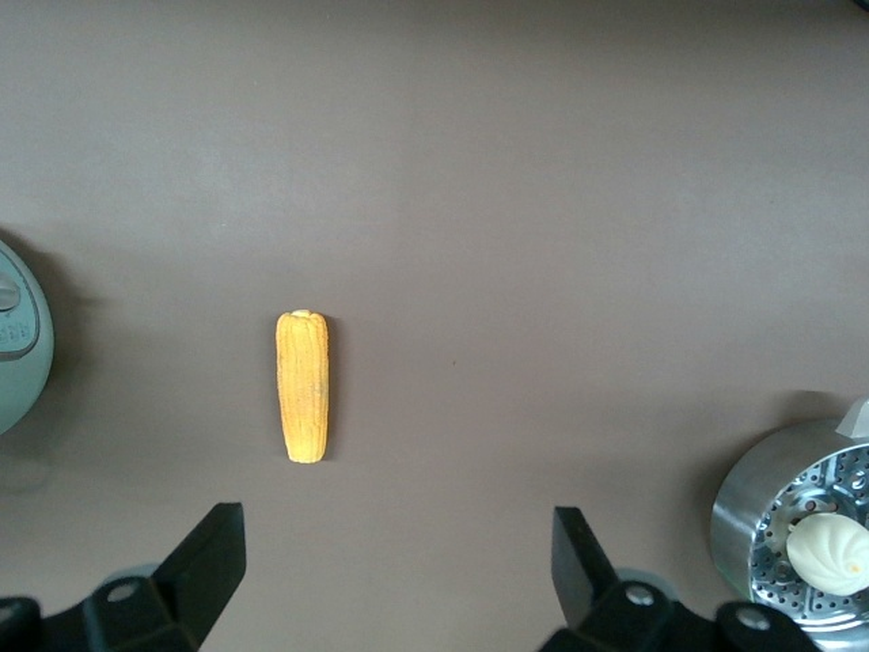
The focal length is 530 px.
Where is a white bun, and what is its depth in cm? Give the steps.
Location: (831, 549)
Edge pixels: (827, 514), (827, 592)
Size in the image = 592 − 514 = 78 px
True size ≈ 7.5 cm
Depth = focal length × true size / size in the image = 530 × 7.5 / 78 = 51.0 cm
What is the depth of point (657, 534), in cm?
56.7
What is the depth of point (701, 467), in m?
0.56
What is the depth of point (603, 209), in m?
0.53
